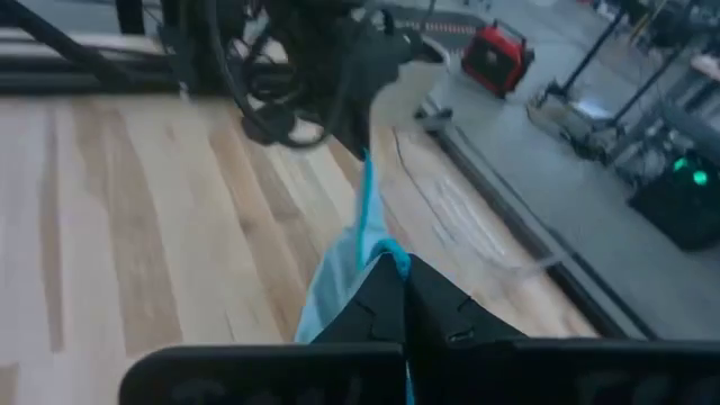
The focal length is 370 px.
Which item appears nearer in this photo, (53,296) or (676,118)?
(53,296)

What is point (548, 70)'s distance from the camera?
3.468 meters

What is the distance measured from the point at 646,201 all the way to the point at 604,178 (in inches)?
12.69

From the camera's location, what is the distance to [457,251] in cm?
52.8

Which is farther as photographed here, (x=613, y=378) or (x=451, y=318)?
(x=451, y=318)

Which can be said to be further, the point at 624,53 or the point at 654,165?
the point at 624,53

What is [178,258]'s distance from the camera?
39.9 centimetres

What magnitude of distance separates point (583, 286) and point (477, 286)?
167 millimetres

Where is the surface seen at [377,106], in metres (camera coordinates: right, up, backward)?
(0.027, 0.183, -0.679)

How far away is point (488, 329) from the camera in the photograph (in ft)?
0.206

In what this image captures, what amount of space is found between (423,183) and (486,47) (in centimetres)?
295.5

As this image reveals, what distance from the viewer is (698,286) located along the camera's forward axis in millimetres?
2081

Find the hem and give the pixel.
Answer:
(396, 252)

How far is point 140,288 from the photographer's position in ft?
1.202

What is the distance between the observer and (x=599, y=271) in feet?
6.373

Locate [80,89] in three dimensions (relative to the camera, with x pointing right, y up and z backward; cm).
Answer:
(-40.4, 16.5, -51.7)

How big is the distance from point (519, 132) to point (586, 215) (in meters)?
0.851

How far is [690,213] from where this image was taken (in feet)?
7.366
